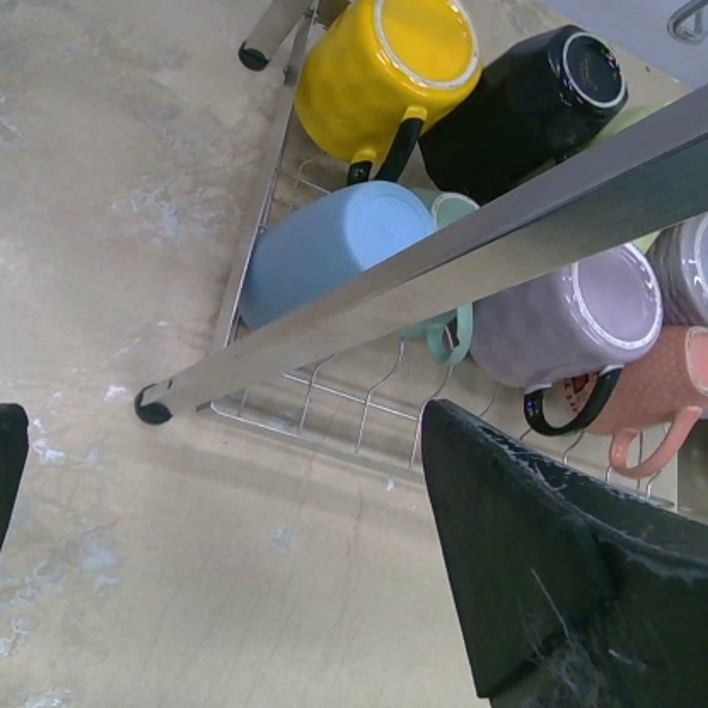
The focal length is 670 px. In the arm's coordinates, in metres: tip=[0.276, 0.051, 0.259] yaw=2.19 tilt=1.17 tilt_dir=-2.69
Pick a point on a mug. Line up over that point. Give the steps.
Mug: at (393, 63)
Where the gripper would land: (73, 475)
Error right in the picture ≈ 0.131 m
Error up in the picture ≈ 0.208 m
Picture right, in the arm's axes = (cos(yaw), sin(yaw)) = (cos(2.19), sin(2.19)) = (-0.580, 0.814)
Picture up, in the arm's axes = (-sin(yaw), cos(yaw)) = (-0.814, -0.580)
Move = error right × picture right + error up × picture up = 0.131 × (-0.580, 0.814) + 0.208 × (-0.814, -0.580) = (-0.245, -0.014) m
Target = tip + move = (0.276, 0.051) + (-0.245, -0.014) = (0.031, 0.037) m
Distance to move = √((-0.245)² + (-0.014)²) = 0.245 m
Lined up to begin with (within 0.02 m)? 0.245 ≥ 0.02, so no
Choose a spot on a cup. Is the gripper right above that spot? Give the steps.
Cup: at (586, 316)
Where the gripper would land: (73, 475)
Error right in the picture ≈ 0.249 m
Error up in the picture ≈ 0.081 m
Picture right, in the arm's axes = (cos(yaw), sin(yaw)) = (cos(2.19), sin(2.19)) = (-0.580, 0.814)
Picture up, in the arm's axes = (-sin(yaw), cos(yaw)) = (-0.814, -0.580)
Move = error right × picture right + error up × picture up = 0.249 × (-0.580, 0.814) + 0.081 × (-0.814, -0.580) = (-0.210, 0.156) m
Target = tip + move = (0.276, 0.051) + (-0.210, 0.156) = (0.066, 0.207) m
Distance to move = √((-0.210)² + 0.156²) = 0.262 m
Lined up (within 0.02 m)? 0.262 ≥ 0.02, so no
